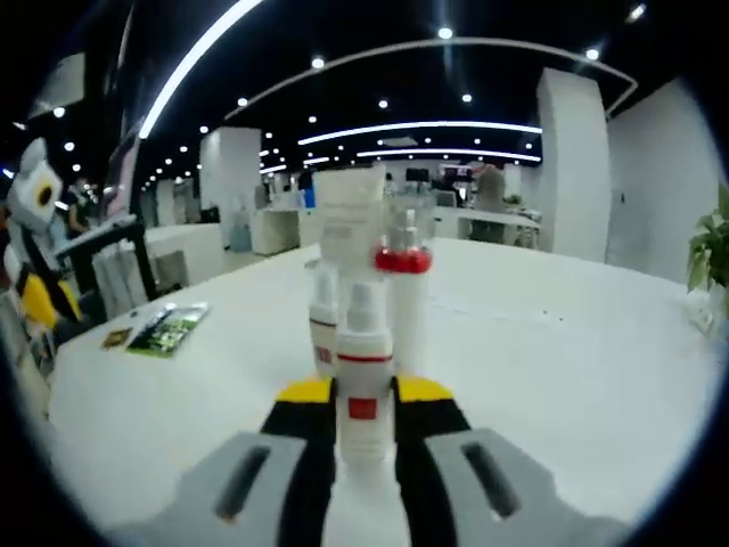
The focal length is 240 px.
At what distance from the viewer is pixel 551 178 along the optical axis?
177.7 cm

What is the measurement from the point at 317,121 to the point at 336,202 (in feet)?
17.443

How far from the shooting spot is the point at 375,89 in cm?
311.1

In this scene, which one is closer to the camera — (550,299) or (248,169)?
(550,299)

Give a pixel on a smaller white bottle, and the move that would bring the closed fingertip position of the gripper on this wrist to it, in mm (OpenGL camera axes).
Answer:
(324, 331), offset (-40, 13, -36)

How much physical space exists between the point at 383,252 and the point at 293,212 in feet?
12.566

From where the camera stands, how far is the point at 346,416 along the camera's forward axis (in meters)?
0.110

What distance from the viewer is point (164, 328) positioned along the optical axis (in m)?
0.265

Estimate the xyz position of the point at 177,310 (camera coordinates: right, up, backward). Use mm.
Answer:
(-338, -70, -327)

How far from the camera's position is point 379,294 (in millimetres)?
109

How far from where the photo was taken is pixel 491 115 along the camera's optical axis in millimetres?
3354

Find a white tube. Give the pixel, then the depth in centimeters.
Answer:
[345,222], 17.2 centimeters

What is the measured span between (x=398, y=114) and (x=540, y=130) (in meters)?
2.923

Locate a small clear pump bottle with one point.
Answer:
(366, 382)

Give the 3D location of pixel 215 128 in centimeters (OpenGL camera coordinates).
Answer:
(-294.5, 283.5, -339.5)

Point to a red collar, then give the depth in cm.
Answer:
(404, 261), 15.0 cm

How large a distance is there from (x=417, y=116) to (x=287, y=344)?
16.826 ft

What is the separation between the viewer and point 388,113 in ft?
13.266

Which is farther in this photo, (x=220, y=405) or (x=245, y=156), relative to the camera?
(x=245, y=156)

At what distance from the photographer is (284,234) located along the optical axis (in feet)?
11.995
